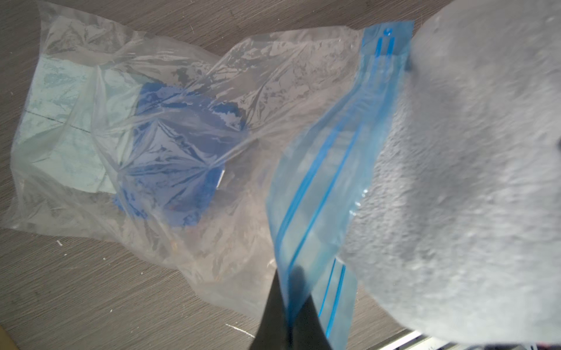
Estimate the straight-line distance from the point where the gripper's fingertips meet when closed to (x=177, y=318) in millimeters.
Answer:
301

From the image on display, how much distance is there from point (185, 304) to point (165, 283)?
0.043 meters

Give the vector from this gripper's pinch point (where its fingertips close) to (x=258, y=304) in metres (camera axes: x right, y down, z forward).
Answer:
(-0.039, 0.129, 0.181)

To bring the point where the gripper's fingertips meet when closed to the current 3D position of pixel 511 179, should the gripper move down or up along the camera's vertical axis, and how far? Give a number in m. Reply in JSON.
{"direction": "up", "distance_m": 0.047}

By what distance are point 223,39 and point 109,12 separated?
0.168 metres

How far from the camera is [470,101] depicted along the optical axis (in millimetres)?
75

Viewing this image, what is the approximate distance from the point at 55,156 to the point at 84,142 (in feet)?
0.133

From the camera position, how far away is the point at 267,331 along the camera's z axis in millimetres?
60

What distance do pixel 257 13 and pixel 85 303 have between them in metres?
0.475

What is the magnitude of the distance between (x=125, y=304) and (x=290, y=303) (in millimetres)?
355

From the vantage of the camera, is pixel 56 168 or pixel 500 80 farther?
pixel 56 168

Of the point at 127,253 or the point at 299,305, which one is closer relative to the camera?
the point at 299,305

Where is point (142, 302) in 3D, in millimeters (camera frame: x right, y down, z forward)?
(-213, 186, 291)

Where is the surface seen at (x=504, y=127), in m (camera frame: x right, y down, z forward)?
(0.071, -0.013, 0.064)

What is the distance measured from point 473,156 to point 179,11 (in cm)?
37.7

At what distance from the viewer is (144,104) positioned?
259mm

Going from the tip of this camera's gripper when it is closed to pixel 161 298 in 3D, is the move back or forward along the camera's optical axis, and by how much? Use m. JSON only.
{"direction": "forward", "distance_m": 0.196}

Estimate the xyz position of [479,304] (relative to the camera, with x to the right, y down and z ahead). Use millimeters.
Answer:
(65, 43, 66)

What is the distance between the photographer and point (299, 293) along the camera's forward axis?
0.243 feet

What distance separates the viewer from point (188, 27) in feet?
0.943

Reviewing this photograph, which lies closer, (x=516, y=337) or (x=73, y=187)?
(x=516, y=337)

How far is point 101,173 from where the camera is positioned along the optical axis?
25.6 centimetres

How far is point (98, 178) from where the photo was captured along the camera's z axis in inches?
10.13

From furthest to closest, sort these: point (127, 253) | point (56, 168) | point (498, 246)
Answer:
1. point (127, 253)
2. point (56, 168)
3. point (498, 246)

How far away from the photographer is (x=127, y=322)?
290 millimetres

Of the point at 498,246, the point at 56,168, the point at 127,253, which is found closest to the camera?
the point at 498,246

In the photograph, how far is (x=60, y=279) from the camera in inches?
11.28
